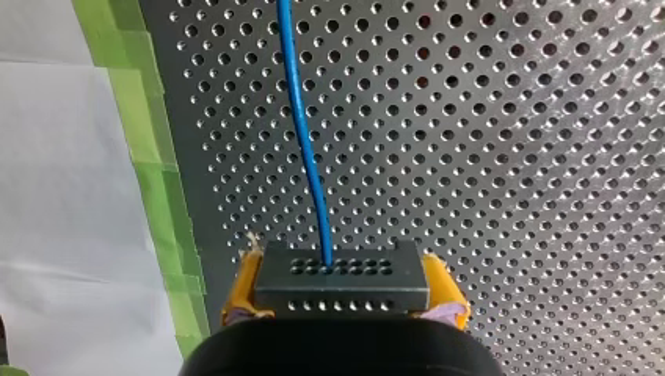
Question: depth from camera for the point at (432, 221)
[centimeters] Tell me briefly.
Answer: The distance from the camera to the point at (432, 221) is 39.3 centimeters.

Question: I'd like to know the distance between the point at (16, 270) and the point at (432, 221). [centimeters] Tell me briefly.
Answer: Taking depth into account, the point at (16, 270) and the point at (432, 221) are 47.3 centimeters apart.

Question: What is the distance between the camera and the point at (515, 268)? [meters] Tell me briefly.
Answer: The range from the camera to the point at (515, 268) is 0.408 meters.

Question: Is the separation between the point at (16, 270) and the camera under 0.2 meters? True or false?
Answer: false

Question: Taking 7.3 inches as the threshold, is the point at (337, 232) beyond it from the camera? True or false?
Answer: true

